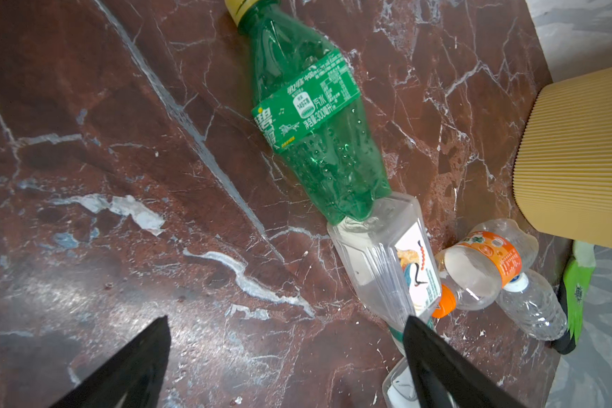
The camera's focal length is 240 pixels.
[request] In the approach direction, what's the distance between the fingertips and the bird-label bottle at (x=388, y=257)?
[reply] 2.5 inches.
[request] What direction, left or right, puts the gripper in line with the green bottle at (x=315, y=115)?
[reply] Right.
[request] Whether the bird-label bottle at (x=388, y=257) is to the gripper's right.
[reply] Yes.
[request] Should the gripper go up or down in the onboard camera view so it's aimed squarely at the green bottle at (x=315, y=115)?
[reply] Up.
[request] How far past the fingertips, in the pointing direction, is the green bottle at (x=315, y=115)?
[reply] 3.8 inches.
